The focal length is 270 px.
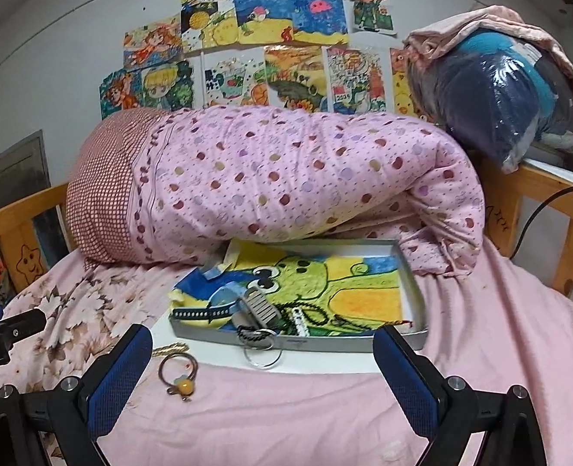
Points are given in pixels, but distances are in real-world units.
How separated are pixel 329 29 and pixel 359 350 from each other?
1247 mm

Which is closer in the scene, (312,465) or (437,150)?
(312,465)

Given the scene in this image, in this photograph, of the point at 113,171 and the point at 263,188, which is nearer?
the point at 263,188

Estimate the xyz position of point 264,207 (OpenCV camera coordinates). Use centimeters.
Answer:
(-3.6, -4.1, 43.4)

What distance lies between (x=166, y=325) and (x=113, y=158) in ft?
1.312

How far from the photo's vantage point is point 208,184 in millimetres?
452

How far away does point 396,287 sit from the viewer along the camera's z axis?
405 millimetres

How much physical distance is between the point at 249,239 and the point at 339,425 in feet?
1.103

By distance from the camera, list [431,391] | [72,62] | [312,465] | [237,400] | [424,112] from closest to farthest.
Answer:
1. [431,391]
2. [312,465]
3. [237,400]
4. [424,112]
5. [72,62]

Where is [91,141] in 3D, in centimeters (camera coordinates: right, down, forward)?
(-50.9, -25.8, 53.9)

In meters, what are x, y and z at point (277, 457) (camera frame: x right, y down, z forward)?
(-0.003, 0.200, 0.177)

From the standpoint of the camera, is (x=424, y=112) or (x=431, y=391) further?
(x=424, y=112)

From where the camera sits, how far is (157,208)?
1.449 feet

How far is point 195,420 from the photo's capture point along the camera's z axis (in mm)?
211

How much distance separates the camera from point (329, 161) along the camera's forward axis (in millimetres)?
415

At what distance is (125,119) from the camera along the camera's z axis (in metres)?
0.577

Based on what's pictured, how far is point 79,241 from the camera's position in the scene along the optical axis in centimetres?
47.7

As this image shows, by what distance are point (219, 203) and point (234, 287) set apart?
148mm

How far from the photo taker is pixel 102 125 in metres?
0.578

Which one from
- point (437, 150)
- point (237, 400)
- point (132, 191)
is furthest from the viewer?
point (132, 191)

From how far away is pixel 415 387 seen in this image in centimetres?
6.9

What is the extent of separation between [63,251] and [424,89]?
1965 millimetres

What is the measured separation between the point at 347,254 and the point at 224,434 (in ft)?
1.258
